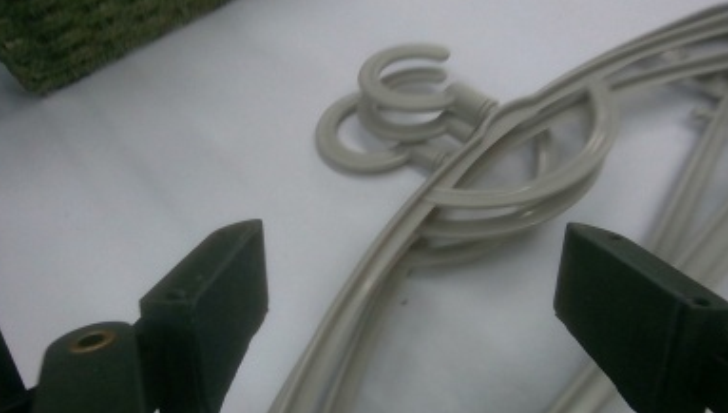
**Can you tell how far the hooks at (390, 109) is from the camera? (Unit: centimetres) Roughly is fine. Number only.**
23

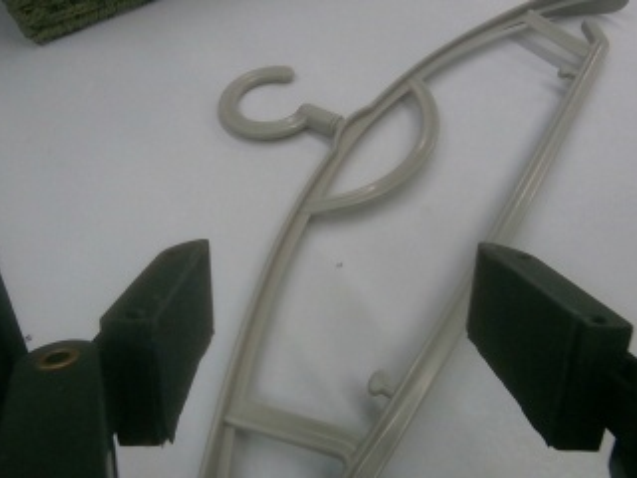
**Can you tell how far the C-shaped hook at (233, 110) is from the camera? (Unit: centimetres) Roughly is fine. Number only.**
26

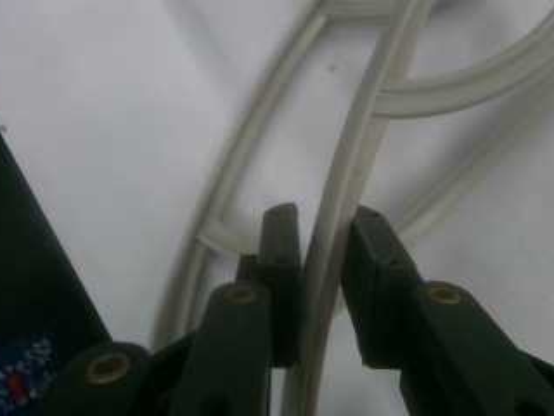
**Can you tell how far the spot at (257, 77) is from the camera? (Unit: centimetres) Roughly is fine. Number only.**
16

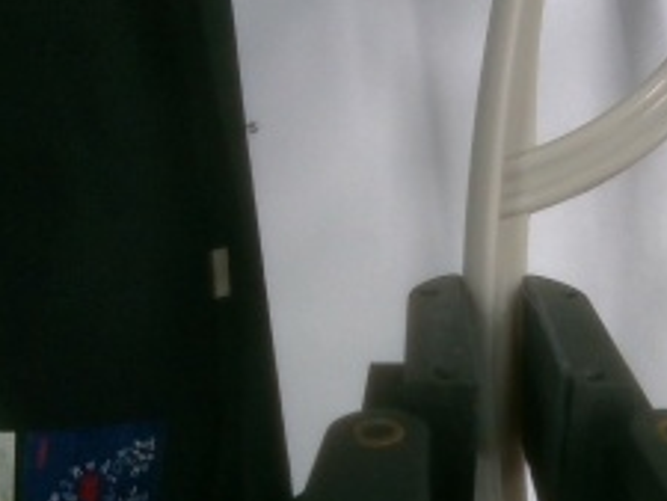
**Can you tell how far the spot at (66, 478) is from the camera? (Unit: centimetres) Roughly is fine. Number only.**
22

